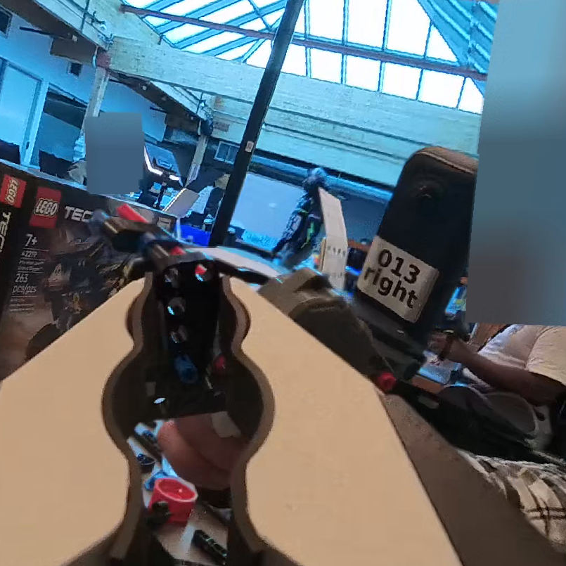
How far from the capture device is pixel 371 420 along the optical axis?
0.297 feet

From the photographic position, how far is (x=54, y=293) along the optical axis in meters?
0.45

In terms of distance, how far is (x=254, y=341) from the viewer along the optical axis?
0.11m

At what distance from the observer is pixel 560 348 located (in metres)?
1.99

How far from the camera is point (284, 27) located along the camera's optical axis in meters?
1.74

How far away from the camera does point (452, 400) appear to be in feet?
2.53

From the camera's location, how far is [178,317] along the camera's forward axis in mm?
140

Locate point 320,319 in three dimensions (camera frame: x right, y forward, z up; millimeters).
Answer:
(9, 152, -11)

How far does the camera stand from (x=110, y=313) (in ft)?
0.37

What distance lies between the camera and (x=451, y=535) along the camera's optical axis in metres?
0.07
